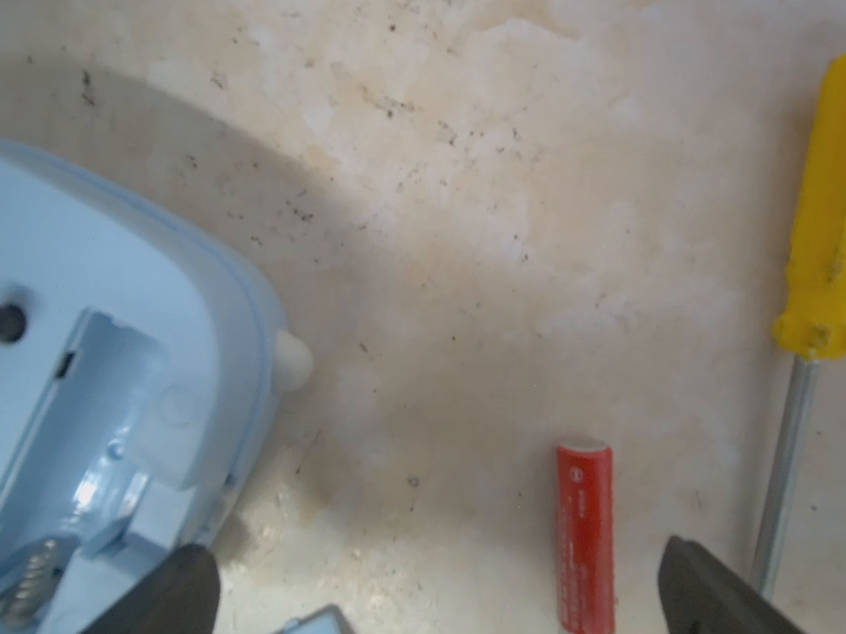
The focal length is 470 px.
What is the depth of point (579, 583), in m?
0.110
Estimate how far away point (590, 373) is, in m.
0.121
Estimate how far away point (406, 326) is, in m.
0.121
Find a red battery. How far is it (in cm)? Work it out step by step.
Location: (586, 598)
Endpoints: (556, 553), (613, 552)
Apparent span = sqrt((613 - 556)^2 + (553 - 552)^2) = 57 px
True span ≈ 1.3 cm
Depth = focal length * true span / apparent span = 470 * 1.3 / 57 = 10.7 cm
